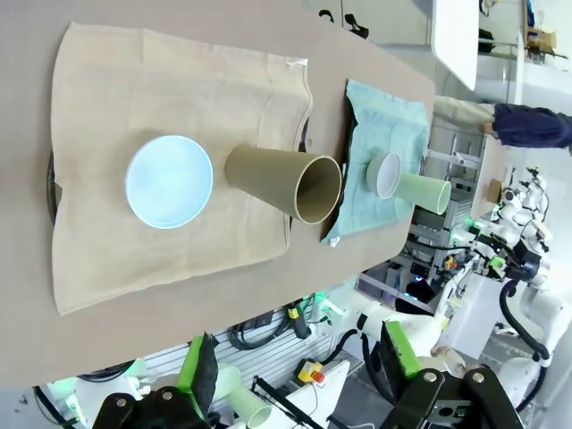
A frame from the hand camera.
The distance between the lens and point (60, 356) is 371mm.
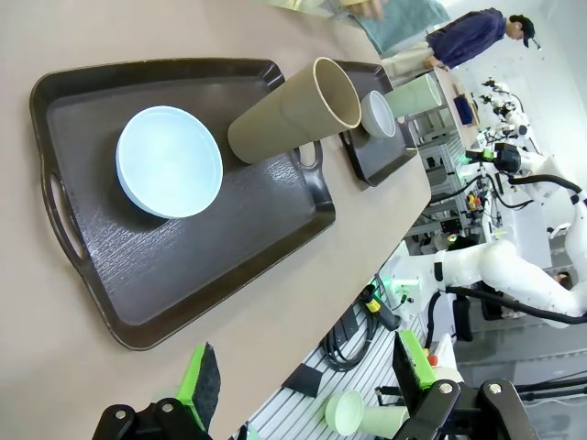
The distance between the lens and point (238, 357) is 381mm.
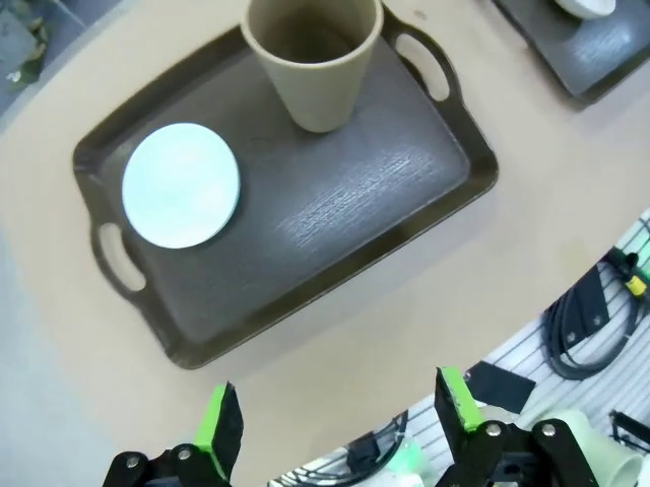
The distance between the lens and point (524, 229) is 359mm.
